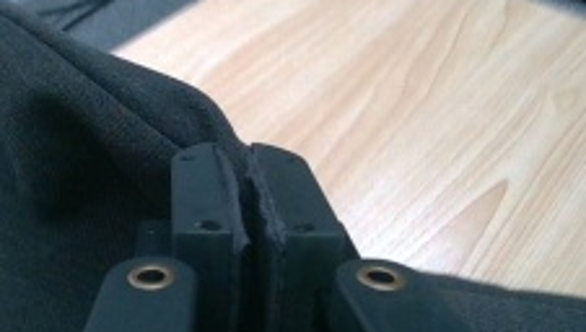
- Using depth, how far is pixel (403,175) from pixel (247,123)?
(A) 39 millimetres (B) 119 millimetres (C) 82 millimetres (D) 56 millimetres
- C
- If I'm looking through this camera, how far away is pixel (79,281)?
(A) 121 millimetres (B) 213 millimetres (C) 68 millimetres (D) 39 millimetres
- B
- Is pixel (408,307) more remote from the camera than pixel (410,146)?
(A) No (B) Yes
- A
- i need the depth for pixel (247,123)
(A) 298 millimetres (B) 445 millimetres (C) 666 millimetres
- A
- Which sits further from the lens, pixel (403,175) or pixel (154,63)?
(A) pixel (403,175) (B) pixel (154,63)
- B
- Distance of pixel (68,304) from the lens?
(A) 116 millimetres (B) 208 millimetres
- B
